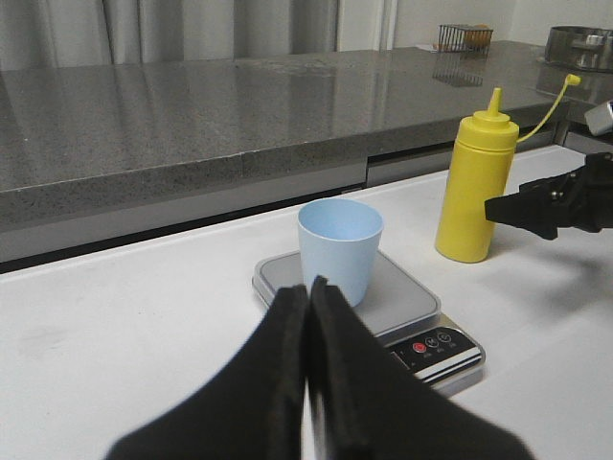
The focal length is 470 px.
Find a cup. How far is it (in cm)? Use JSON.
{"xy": [339, 229], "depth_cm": 44.9}
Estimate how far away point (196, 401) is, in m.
0.069
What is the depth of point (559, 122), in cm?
94.3
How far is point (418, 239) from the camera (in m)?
0.615
